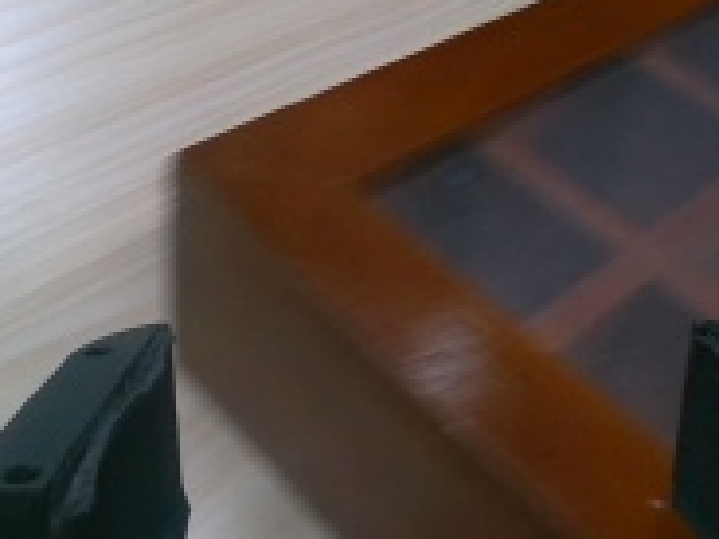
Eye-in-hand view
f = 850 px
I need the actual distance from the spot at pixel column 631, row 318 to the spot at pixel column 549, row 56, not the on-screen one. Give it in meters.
0.079 metres
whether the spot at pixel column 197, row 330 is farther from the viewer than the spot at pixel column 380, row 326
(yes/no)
yes
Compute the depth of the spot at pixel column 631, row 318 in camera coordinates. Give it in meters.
0.162 metres
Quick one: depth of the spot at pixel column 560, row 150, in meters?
0.192 metres
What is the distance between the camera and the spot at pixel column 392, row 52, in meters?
0.301 metres
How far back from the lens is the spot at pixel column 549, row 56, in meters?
0.212 metres
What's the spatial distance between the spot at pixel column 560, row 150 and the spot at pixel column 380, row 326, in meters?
0.071 metres
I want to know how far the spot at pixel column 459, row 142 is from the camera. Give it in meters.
0.187 metres
